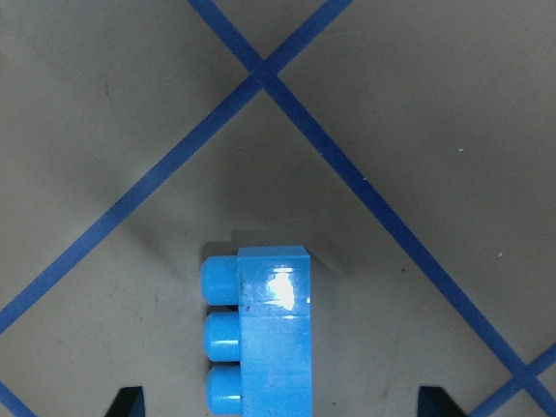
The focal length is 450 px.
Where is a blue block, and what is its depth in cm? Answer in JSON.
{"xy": [264, 336], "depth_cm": 22.6}
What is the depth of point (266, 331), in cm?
22.6
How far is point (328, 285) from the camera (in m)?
0.26
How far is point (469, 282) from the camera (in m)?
0.26
